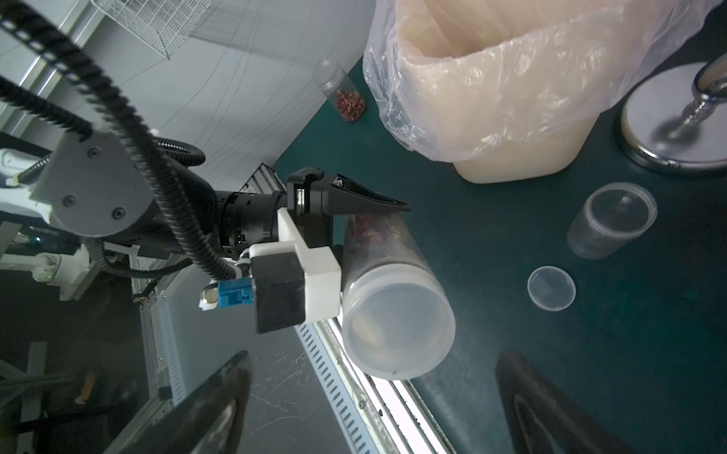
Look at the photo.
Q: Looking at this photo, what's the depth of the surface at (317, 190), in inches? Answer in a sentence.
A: The surface at (317, 190) is at a depth of 7.8in.
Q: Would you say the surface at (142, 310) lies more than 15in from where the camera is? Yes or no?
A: yes
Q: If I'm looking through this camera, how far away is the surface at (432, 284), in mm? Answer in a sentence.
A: From where the picture was taken, the surface at (432, 284) is about 121mm away.
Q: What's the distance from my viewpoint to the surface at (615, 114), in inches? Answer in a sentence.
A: Along the camera's viewing axis, the surface at (615, 114) is 15.2in out.
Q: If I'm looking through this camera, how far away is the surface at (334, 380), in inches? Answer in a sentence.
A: The surface at (334, 380) has a depth from the camera of 17.7in.
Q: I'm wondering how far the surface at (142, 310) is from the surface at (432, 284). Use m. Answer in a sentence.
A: The actual distance between the surface at (432, 284) and the surface at (142, 310) is close to 1.034m.
